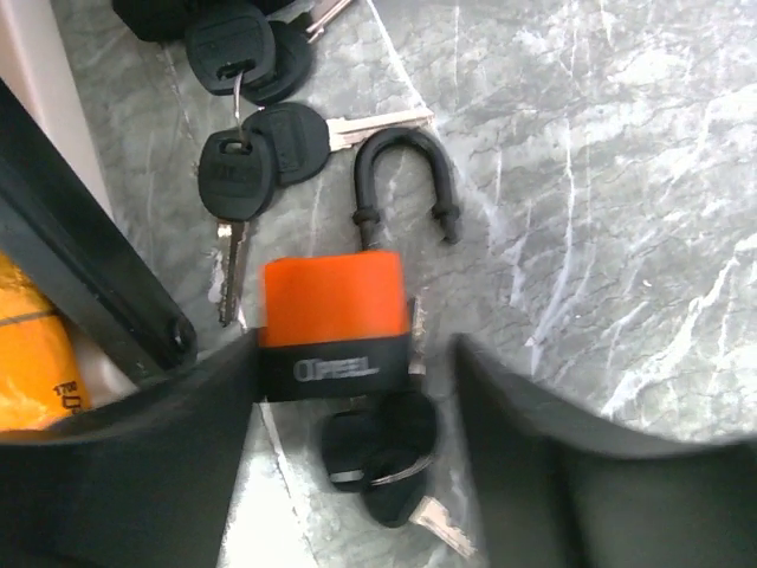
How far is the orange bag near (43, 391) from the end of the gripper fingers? approximately 8.4cm
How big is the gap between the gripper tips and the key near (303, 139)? approximately 6.9cm
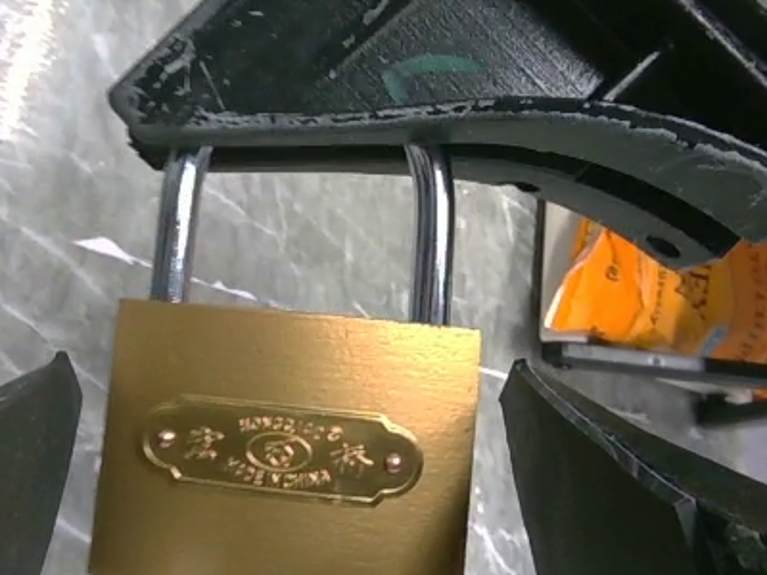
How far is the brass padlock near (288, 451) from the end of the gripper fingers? approximately 2.1cm
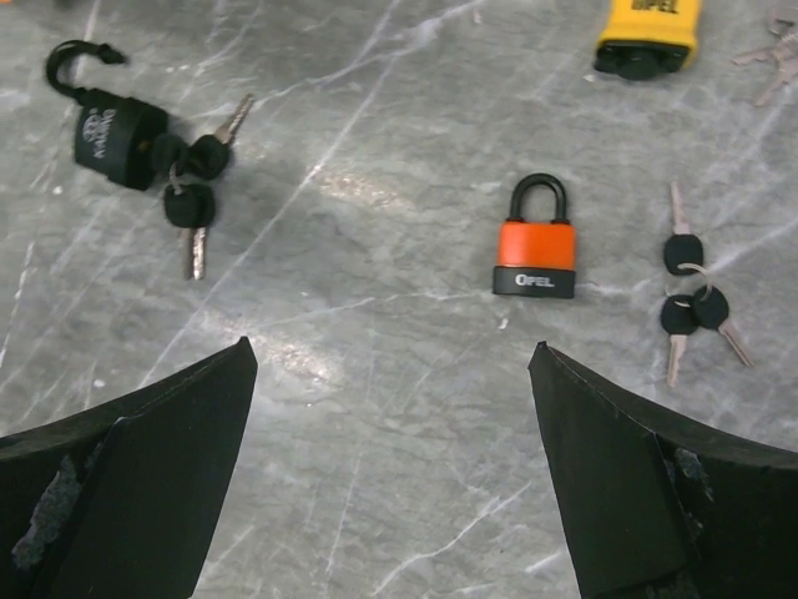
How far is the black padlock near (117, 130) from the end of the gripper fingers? approximately 26.9cm
